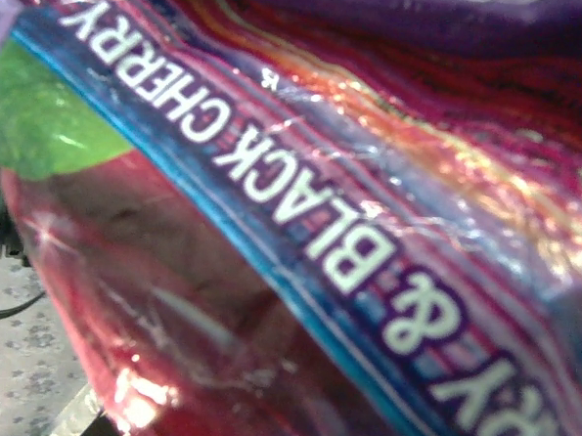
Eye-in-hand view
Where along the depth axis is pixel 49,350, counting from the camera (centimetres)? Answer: 59.8 centimetres.
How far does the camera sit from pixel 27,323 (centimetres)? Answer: 56.0 centimetres.
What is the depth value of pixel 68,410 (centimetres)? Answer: 60.9 centimetres.
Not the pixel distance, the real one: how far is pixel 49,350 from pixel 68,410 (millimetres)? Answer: 105 millimetres.
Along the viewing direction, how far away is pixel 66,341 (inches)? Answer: 24.3 inches.
